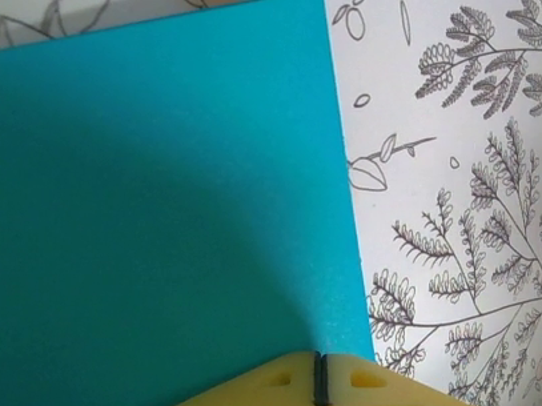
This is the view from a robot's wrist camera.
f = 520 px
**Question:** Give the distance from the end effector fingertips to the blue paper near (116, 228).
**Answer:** 49 mm.

